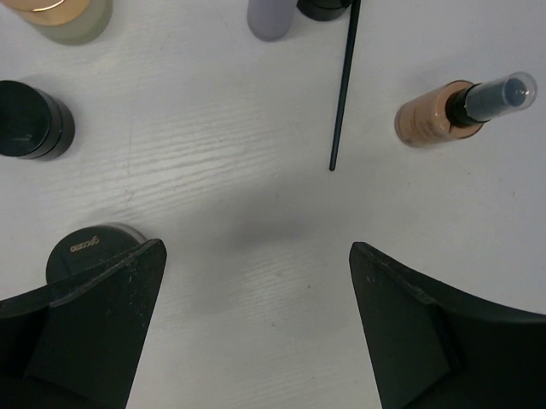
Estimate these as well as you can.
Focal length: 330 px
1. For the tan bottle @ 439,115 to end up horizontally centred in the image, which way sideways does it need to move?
Left.
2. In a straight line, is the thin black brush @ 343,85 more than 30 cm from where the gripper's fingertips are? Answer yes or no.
No.
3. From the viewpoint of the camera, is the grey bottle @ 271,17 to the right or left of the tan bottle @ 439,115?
Left.
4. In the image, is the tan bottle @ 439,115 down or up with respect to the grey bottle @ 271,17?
Down.
